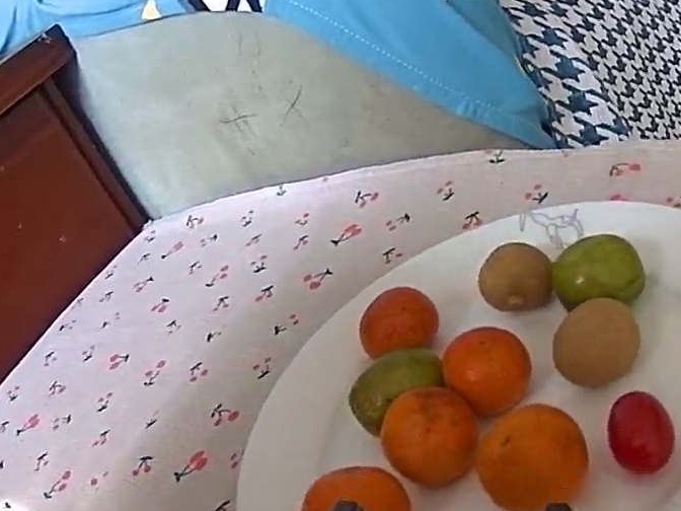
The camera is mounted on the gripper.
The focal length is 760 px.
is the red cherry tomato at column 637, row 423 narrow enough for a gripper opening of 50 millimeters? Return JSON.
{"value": true}
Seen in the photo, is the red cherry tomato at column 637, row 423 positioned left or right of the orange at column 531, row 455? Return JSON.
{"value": "right"}
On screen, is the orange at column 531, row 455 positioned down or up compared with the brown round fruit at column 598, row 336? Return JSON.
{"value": "down"}
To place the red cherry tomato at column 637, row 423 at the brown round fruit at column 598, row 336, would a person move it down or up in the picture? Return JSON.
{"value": "up"}
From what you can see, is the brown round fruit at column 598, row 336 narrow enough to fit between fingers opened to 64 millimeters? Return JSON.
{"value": true}
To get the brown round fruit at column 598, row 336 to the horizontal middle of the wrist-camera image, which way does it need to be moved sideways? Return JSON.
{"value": "left"}
